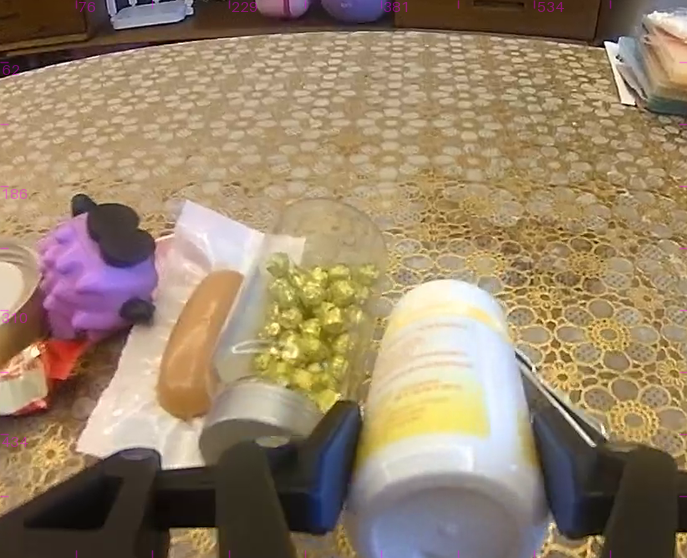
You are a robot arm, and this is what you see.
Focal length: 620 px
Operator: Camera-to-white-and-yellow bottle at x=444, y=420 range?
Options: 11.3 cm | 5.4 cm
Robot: 11.3 cm
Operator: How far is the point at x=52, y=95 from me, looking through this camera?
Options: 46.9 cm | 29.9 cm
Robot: 46.9 cm
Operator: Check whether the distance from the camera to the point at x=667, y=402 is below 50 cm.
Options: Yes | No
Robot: Yes
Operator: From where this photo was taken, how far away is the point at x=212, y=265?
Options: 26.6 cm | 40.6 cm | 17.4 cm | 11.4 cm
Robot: 26.6 cm
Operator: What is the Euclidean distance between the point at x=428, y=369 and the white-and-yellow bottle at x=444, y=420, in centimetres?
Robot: 2.0 cm
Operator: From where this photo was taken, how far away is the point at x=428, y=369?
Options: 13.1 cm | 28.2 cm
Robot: 13.1 cm
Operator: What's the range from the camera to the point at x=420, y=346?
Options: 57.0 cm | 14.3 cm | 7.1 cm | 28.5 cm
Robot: 14.3 cm
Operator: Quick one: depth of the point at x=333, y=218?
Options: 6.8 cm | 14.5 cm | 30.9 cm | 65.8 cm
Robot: 30.9 cm
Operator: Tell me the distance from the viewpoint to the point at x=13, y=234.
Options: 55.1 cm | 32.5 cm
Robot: 32.5 cm
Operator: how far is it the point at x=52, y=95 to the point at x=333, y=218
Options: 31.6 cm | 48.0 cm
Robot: 31.6 cm
